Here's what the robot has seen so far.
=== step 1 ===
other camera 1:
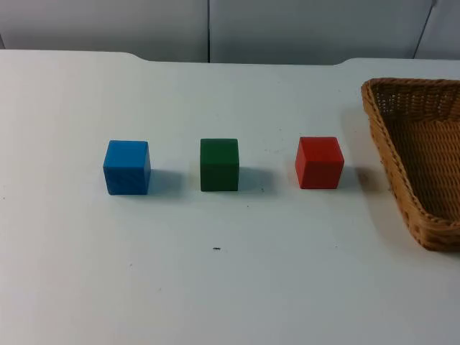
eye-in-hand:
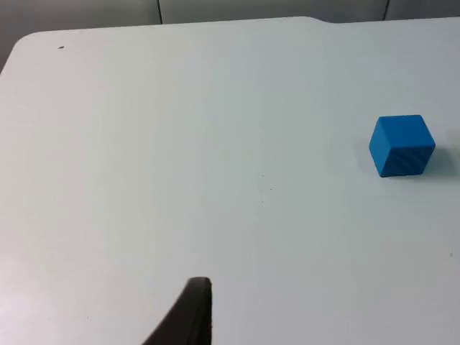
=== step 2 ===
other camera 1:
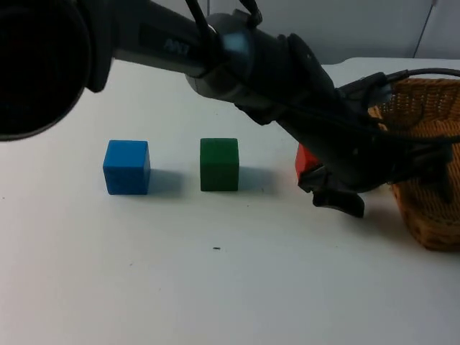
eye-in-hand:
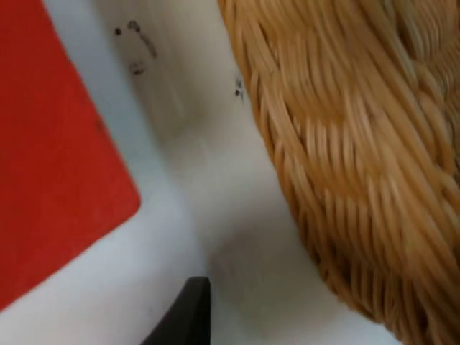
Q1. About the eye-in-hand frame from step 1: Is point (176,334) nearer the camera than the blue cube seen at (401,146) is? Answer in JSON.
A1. {"answer": true}

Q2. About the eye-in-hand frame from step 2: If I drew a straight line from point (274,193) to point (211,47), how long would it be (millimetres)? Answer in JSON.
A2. {"answer_mm": 57}

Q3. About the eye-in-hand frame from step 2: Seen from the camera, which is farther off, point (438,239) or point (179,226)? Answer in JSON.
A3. {"answer": "point (179,226)"}

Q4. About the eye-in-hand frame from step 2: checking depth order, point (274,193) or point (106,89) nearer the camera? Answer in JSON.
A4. {"answer": "point (106,89)"}

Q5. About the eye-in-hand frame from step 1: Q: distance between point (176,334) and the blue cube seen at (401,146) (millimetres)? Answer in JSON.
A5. {"answer_mm": 450}

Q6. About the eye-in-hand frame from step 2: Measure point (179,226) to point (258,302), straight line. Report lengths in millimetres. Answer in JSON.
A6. {"answer_mm": 43}

